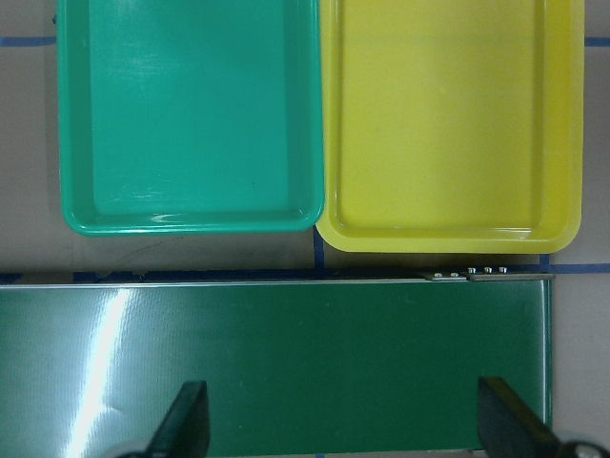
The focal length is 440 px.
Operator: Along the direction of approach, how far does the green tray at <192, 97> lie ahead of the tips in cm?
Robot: Around 29.8cm.
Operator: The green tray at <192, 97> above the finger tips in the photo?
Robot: Yes.
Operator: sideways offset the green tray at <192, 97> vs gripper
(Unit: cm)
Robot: Left by 12.7cm.
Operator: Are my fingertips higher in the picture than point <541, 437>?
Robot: Yes.
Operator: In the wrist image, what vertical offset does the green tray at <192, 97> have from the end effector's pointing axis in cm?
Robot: Up by 15.6cm.
